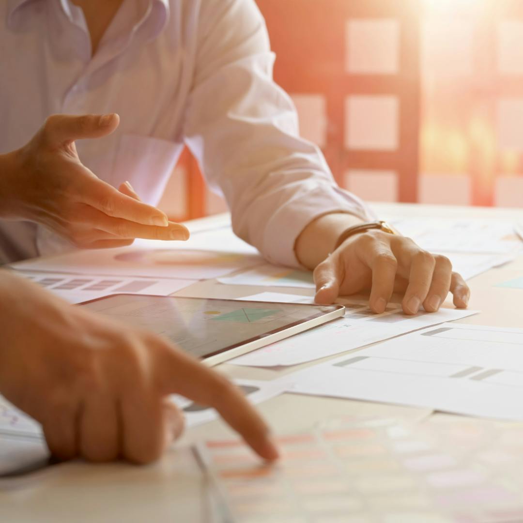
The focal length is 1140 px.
Estimate the distance between the camera and the tablet. Give it in mm. Roughly is fine. Return JSON.
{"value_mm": 891}
